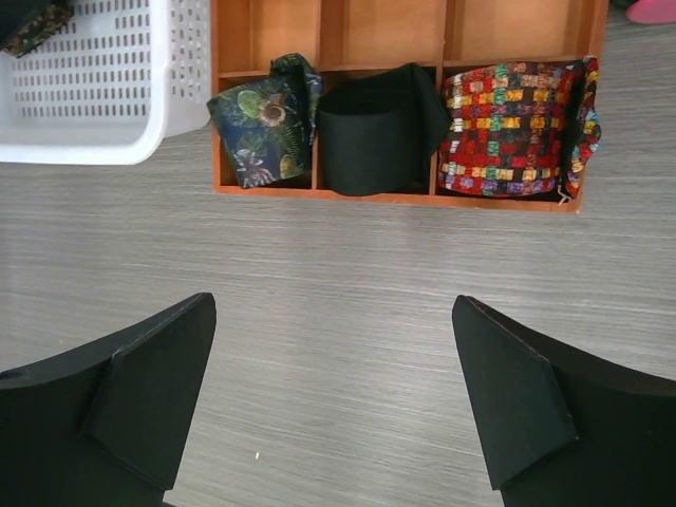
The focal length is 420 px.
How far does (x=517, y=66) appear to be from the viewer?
8.02 inches

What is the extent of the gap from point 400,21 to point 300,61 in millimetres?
92

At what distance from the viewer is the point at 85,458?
75 millimetres

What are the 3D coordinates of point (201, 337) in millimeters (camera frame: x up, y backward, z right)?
(-27, -134, -45)

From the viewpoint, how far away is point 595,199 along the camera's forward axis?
281mm

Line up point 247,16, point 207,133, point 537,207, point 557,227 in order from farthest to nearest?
point 207,133 > point 247,16 > point 557,227 > point 537,207

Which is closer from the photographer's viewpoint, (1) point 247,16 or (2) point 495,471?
(2) point 495,471

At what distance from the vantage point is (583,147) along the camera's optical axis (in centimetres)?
20.3

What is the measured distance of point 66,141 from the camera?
1.112ft

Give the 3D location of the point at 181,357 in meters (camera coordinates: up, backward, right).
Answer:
(-0.030, -0.117, -0.045)

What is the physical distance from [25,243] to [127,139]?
27.9 cm

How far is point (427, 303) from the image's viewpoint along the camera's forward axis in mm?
333

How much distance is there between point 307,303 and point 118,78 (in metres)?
0.286

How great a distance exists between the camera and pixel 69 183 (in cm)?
45.3

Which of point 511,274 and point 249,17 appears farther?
point 249,17

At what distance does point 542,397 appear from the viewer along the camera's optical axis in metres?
0.084

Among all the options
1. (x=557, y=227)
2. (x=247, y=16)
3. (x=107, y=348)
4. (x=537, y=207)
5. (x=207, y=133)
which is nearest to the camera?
(x=107, y=348)

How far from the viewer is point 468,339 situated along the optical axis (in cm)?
13.3

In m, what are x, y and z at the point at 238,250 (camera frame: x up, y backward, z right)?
(0.002, -0.388, -0.095)

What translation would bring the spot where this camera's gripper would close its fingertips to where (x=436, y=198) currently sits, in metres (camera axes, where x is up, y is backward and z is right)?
(0.054, -0.122, 0.066)

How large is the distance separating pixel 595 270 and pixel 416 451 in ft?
0.678

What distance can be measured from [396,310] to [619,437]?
282mm

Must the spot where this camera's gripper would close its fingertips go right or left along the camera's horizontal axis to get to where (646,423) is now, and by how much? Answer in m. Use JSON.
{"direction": "right", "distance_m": 0.045}

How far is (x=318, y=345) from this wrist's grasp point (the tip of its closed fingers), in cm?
23.5

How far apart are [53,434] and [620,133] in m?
0.328

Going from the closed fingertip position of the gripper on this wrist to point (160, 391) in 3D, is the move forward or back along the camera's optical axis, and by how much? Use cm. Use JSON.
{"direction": "back", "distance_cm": 4.5}

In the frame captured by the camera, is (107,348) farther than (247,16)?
No
